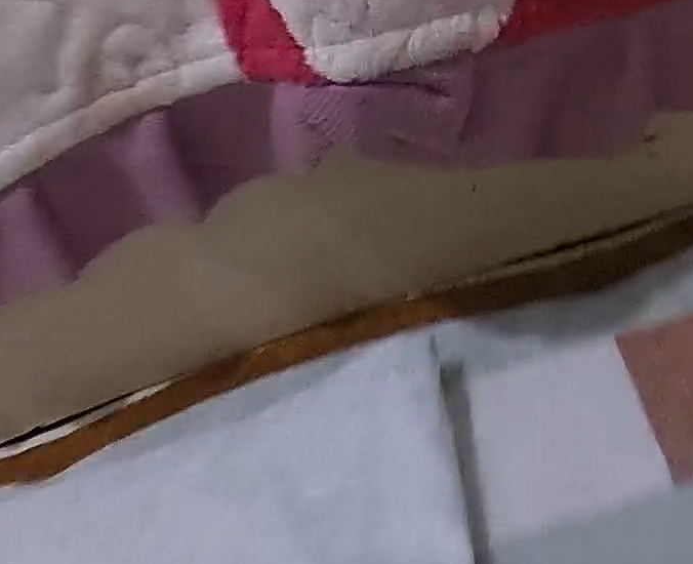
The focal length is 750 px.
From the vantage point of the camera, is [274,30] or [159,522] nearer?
[274,30]

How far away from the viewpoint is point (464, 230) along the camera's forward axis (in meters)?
0.286

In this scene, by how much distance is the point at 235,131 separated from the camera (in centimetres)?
24.6

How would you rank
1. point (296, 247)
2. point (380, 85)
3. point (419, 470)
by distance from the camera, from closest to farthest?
point (380, 85) → point (419, 470) → point (296, 247)

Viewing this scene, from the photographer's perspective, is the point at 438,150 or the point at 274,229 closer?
the point at 438,150

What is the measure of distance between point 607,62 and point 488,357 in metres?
0.116

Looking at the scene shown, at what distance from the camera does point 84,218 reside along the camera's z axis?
0.266 m

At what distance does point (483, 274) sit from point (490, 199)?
0.118 ft

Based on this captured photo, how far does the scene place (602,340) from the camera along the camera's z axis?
0.862 feet

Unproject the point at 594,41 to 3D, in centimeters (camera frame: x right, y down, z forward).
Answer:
(7.1, -7.3, 21.0)

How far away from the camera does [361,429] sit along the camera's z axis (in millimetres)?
266

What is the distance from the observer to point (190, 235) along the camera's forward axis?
0.282 m

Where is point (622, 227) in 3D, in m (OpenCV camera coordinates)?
(0.107, -0.024, 0.288)

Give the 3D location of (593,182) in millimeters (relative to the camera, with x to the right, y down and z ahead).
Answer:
(89, -39, 272)

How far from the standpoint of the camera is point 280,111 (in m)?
0.231

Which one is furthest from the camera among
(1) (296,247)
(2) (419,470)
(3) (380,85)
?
(1) (296,247)

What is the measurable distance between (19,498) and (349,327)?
170 mm

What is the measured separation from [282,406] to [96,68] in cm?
14.4

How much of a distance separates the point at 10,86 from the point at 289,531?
0.178 meters

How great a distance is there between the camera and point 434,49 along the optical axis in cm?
19.3

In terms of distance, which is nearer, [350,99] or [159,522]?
[350,99]

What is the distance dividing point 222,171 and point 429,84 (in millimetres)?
88

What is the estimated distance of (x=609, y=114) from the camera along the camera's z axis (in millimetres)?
229
